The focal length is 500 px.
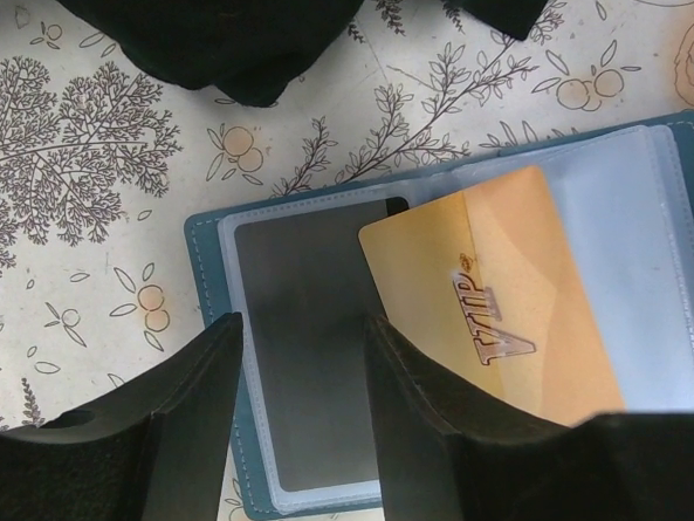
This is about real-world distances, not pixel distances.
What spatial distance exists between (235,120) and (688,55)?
0.138 metres

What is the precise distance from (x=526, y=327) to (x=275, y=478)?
3.66 inches

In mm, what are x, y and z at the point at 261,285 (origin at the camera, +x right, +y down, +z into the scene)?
(-28, 8, 160)

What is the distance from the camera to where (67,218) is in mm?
170

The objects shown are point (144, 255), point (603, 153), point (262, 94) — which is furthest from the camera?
point (144, 255)

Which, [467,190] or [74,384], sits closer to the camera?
[467,190]

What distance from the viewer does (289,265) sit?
0.159 meters

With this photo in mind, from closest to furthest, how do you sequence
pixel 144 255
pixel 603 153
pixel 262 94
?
pixel 262 94, pixel 603 153, pixel 144 255

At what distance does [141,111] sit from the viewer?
16.6 centimetres

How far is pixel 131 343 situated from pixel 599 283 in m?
0.150

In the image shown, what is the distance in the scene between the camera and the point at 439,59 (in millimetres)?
159

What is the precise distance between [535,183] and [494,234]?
1.8 cm

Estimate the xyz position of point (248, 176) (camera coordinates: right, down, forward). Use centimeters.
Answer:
(-3.3, -2.8, 16.4)

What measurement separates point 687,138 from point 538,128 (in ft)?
0.136

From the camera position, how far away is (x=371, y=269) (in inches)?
6.03

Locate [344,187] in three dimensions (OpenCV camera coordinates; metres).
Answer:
(-0.001, -0.023, 0.162)

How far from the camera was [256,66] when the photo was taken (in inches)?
4.44

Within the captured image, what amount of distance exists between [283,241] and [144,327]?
5.9 centimetres

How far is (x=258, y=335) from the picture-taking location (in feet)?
0.529

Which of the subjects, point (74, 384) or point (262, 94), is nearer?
point (262, 94)

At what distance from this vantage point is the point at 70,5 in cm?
13.2

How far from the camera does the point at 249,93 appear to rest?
12.7cm
